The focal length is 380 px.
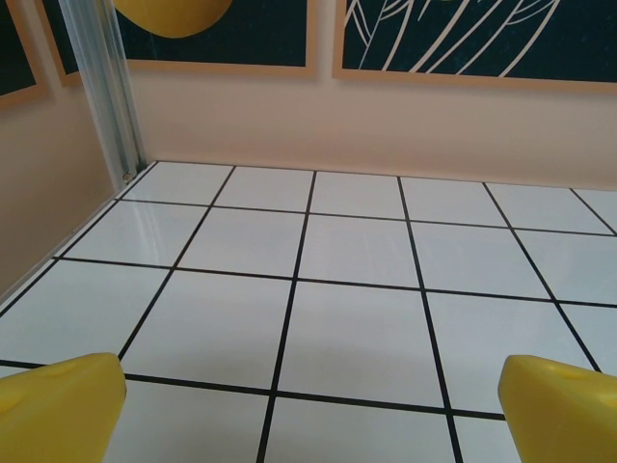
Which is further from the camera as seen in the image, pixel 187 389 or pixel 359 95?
pixel 359 95

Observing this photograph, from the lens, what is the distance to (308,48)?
42.6cm

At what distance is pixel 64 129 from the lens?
16.04 inches

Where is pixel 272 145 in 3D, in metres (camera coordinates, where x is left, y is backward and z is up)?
(0.044, -0.494, 0.115)

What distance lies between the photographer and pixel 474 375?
0.762ft

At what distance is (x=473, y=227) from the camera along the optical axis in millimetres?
370

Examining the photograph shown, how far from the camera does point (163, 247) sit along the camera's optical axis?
333 millimetres

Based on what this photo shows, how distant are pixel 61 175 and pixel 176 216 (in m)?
0.146

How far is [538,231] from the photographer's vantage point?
0.365 m

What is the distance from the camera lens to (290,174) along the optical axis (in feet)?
1.507

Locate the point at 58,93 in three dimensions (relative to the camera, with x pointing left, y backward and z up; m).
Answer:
(0.261, -0.397, 0.148)

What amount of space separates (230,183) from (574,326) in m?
0.345

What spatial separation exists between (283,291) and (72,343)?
145 mm

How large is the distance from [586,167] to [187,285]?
480mm

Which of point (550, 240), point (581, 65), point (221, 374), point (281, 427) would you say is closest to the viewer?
point (281, 427)

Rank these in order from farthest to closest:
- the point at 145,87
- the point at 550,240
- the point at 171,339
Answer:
the point at 145,87, the point at 550,240, the point at 171,339

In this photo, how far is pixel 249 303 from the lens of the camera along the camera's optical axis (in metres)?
0.279

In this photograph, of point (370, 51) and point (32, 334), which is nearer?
point (32, 334)

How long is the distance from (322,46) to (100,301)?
34.1cm

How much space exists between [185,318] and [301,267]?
0.099m

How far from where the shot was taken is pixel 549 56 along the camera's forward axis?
0.402 meters

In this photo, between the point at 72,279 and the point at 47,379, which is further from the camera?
the point at 72,279

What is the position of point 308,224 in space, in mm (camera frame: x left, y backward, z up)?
(-1, -369, 9)
